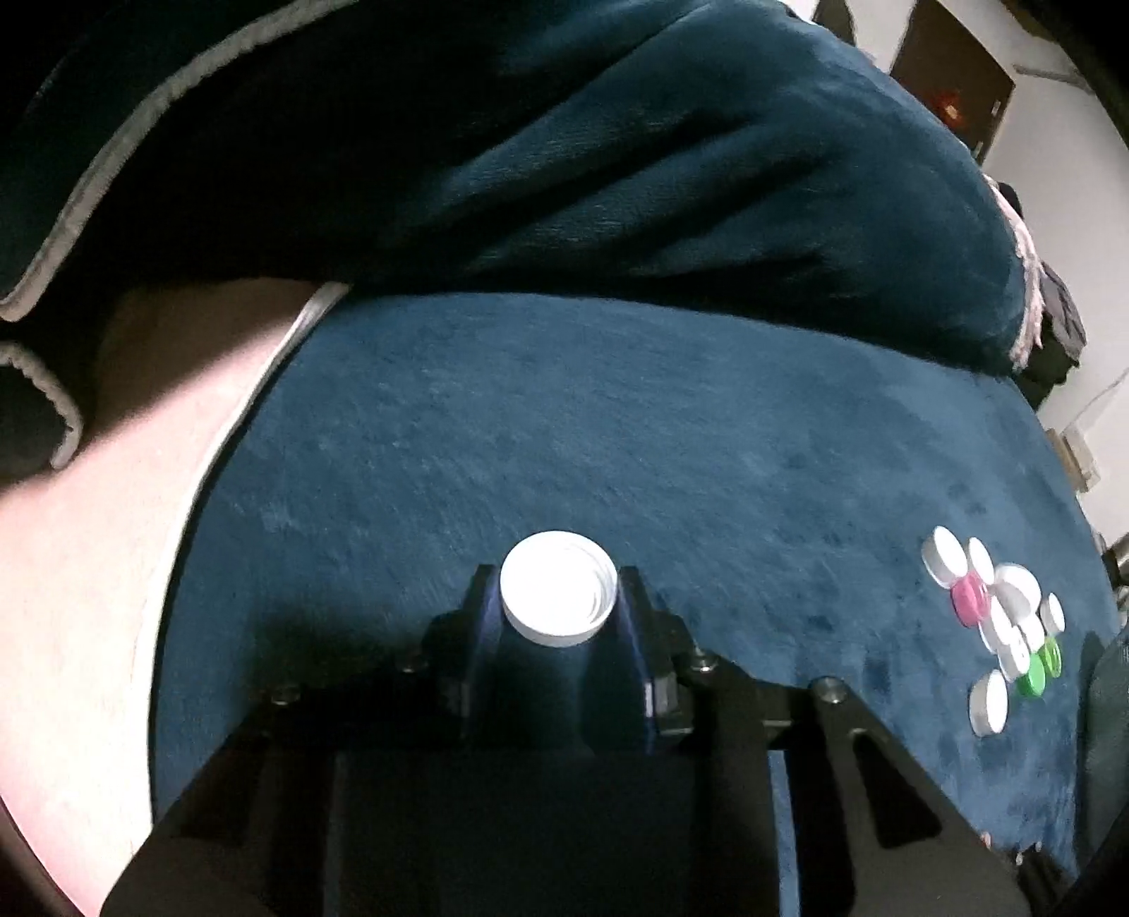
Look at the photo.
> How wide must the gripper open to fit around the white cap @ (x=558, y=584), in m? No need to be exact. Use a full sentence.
The span of the white cap @ (x=558, y=584) from edge to edge is 0.03 meters.
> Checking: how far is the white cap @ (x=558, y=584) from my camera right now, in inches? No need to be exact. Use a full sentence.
The estimated depth of the white cap @ (x=558, y=584) from the camera is 4 inches.
